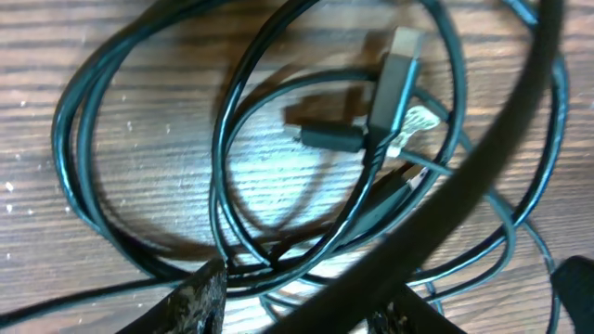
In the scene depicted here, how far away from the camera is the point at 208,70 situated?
0.097 meters

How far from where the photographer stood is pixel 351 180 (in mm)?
126

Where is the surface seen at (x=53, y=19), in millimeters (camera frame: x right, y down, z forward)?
(-70, -43, 85)

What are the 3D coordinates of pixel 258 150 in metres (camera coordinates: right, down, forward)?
(-0.015, -0.006, 0.114)

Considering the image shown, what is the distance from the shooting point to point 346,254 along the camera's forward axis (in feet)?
0.487

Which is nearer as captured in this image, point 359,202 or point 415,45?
point 415,45

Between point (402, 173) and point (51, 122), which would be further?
point (402, 173)

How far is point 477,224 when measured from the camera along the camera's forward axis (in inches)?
5.81

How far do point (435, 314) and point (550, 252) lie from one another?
0.155m

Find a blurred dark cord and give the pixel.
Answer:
(502, 148)

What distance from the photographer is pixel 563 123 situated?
10.6cm

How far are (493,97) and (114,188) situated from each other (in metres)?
0.149

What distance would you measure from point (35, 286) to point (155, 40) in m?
0.131

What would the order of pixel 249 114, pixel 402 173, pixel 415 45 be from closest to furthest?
pixel 415 45 → pixel 249 114 → pixel 402 173

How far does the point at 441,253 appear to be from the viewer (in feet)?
0.514

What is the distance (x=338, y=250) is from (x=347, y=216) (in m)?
0.031

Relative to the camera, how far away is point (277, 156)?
0.116m

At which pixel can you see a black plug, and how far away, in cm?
(325,138), 10.2 cm

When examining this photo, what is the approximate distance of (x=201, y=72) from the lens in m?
0.097

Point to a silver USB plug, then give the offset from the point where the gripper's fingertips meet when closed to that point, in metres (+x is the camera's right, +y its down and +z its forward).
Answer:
(394,78), offset (0.028, -0.059, -0.010)
